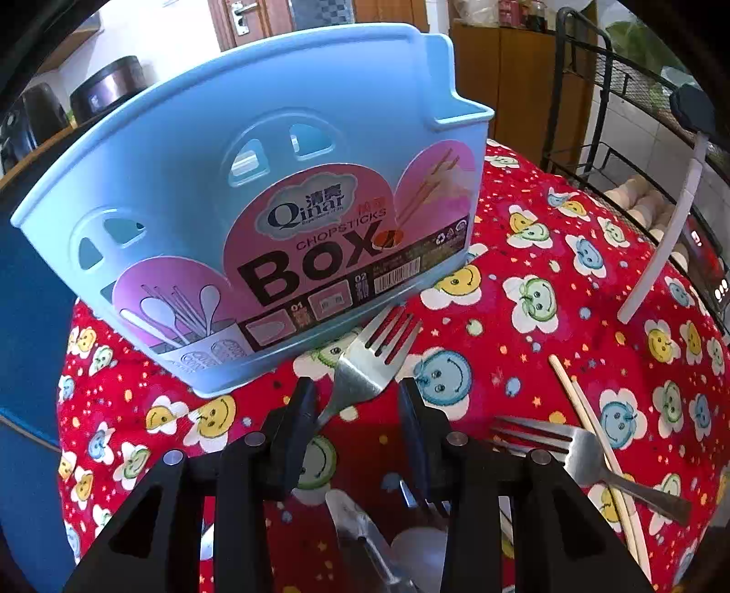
how far the red flower-print cloth at pixel (525, 256) from the steel fork at pixel (374, 351)
Roughly is fine. Say it as you would aloud.
four inches

From the camera, how far is the spoon at pixel (422, 548)? Roughly is fine. Say it as you would aloud.
three inches

distance camera the red flower-print cloth at pixel (525, 256)
Roughly is fine. Say it as you would aloud.
six inches

So which is further, the knife at pixel (361, 534) or the steel fork at pixel (374, 351)?
the steel fork

